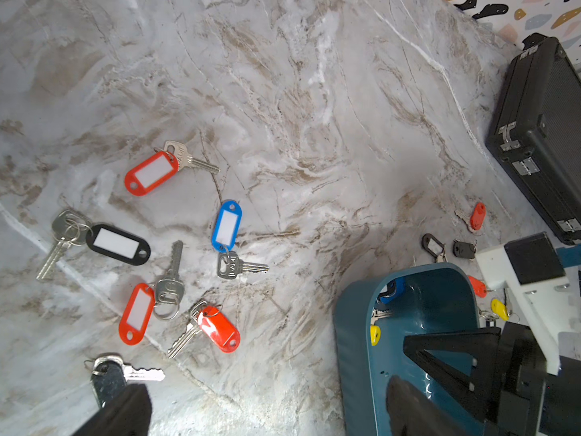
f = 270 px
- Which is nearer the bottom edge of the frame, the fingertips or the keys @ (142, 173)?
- the fingertips
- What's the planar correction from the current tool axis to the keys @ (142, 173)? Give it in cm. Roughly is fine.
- left by 11 centimetres / up by 3 centimetres
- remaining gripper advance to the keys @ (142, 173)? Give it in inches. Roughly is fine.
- 7 inches
